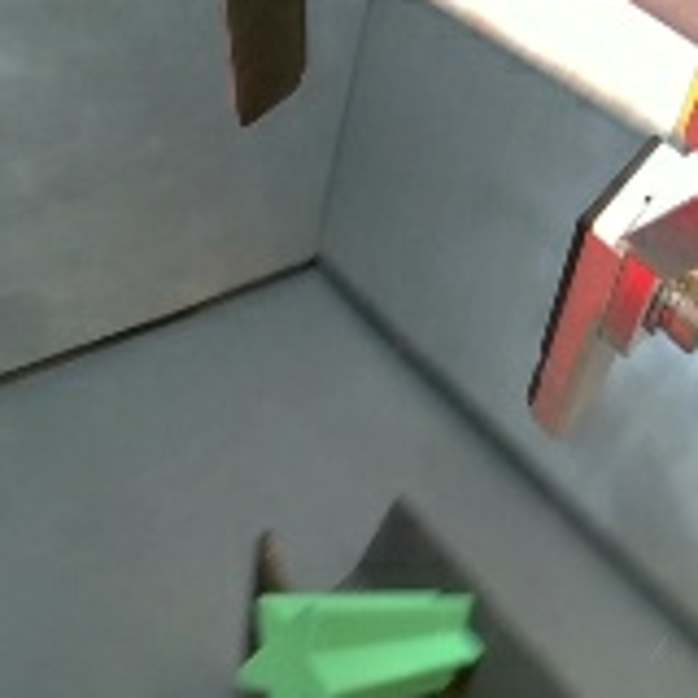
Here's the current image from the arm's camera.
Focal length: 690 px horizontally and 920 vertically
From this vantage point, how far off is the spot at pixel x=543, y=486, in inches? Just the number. 18.1
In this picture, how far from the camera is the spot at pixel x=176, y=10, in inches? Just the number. 20.1
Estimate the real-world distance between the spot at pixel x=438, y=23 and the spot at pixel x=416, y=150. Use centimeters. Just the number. 9.6
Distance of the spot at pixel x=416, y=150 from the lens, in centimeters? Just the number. 56.6
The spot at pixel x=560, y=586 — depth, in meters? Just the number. 0.409
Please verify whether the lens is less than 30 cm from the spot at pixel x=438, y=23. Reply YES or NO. NO
